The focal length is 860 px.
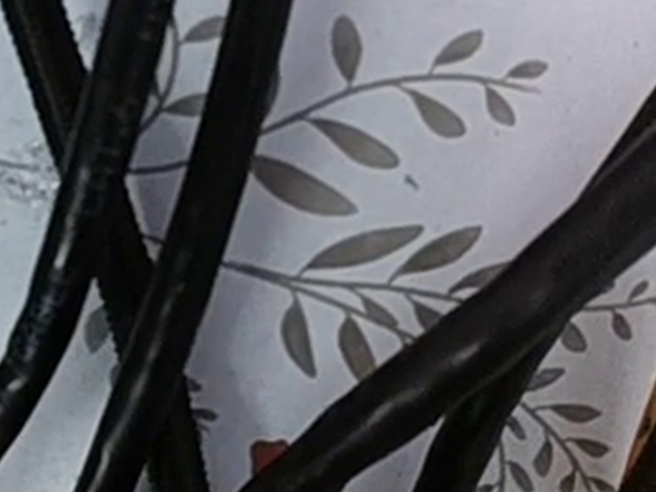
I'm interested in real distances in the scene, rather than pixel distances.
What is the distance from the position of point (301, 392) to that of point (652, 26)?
0.193ft

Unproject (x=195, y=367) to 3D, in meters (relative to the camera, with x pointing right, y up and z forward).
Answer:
(-0.015, -0.014, 0.100)

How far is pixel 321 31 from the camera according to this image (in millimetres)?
94

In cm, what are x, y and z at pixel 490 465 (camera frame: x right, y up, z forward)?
(2.0, -2.7, 10.1)

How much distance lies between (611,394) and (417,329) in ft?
0.084

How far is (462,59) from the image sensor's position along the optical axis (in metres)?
0.094

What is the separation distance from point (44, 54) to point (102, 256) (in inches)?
0.81

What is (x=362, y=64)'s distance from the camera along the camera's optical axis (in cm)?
9.5

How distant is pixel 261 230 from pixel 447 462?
34 mm

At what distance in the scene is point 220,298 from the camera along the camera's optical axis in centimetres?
9.9

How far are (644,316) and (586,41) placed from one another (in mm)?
33

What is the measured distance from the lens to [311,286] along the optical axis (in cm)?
9.8

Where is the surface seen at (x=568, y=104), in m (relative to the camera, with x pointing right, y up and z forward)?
(0.028, 0.015, 0.095)

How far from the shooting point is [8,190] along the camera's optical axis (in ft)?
0.320

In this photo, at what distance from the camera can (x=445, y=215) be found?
9.7 cm

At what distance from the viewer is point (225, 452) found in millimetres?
102

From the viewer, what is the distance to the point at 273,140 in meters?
0.096

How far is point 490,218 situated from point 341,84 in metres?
0.023
